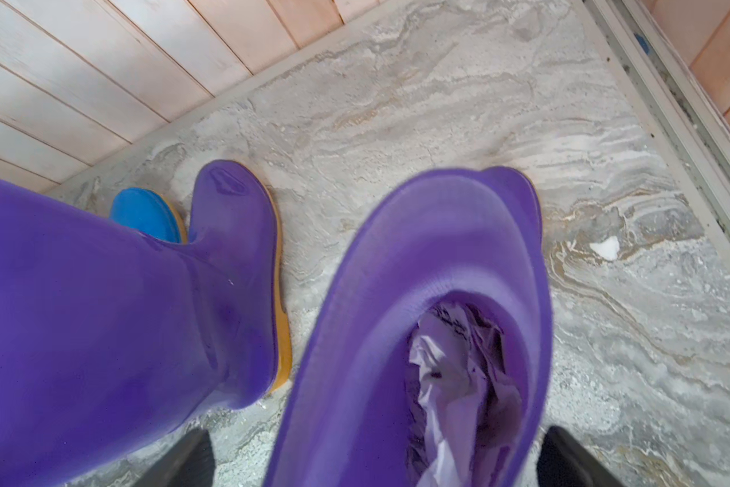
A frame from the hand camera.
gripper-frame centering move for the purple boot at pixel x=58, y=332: 156 mm to the left, 36 mm down
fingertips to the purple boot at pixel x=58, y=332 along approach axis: 82 mm
